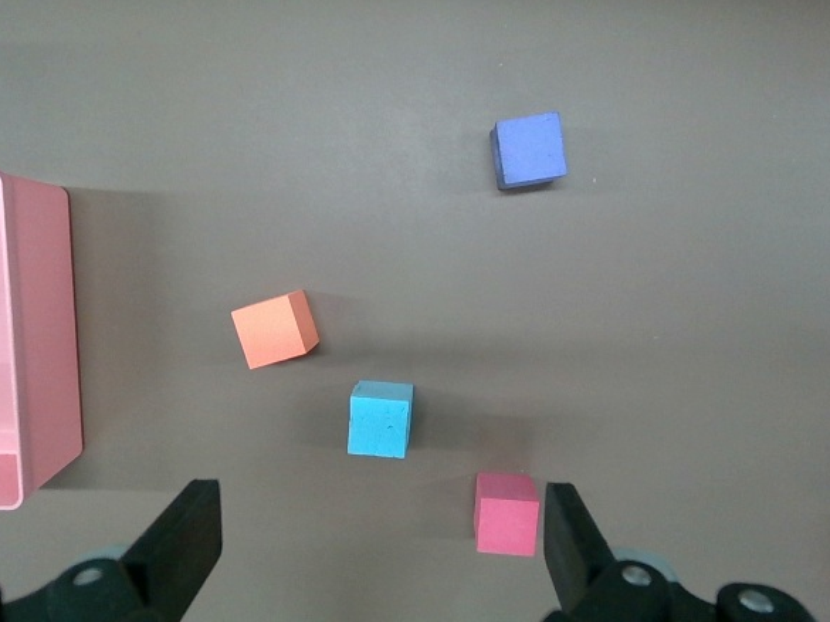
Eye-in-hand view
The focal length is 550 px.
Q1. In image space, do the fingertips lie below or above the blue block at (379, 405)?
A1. The fingertips appear below the blue block at (379, 405) in the photo.

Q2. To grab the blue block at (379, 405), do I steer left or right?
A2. The answer is left.

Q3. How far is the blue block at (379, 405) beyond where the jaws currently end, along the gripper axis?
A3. Around 0.368 m forward.

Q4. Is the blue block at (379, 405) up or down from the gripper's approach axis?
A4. Go down.

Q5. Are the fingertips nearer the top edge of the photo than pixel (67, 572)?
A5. Yes.

